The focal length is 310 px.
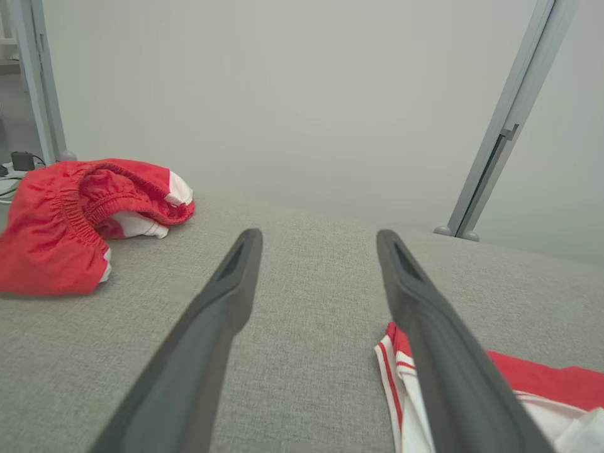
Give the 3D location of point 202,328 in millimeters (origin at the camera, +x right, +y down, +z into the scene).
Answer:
(-22, 22, 70)

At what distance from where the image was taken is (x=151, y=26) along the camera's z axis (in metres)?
0.627

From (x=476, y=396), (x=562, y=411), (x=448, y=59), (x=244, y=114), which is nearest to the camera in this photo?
(x=476, y=396)

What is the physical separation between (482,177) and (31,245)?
2.484 ft

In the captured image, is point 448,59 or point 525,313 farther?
point 448,59

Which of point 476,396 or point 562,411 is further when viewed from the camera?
point 562,411

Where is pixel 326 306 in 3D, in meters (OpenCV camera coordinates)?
(0.021, 0.070, 0.270)

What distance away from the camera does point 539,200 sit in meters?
0.645

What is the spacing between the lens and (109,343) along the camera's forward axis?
225 millimetres

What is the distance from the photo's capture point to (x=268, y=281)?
0.291m

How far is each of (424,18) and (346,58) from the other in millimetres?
158

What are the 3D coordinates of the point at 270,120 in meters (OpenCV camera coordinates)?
(-0.069, -0.233, 0.676)

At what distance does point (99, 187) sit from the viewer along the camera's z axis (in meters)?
0.298

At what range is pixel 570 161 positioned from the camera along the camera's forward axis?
0.591 metres

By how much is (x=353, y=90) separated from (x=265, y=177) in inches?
11.07

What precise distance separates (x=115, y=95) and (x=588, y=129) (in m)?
1.028

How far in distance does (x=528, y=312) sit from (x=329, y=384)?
0.735 ft

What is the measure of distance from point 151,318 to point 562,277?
464 mm

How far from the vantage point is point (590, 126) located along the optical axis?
1.811 feet

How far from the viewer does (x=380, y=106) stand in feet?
2.025

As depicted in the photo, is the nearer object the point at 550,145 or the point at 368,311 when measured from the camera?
the point at 368,311

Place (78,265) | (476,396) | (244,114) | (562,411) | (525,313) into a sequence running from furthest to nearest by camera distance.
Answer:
(244,114), (525,313), (78,265), (562,411), (476,396)

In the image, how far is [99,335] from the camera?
23.0 cm
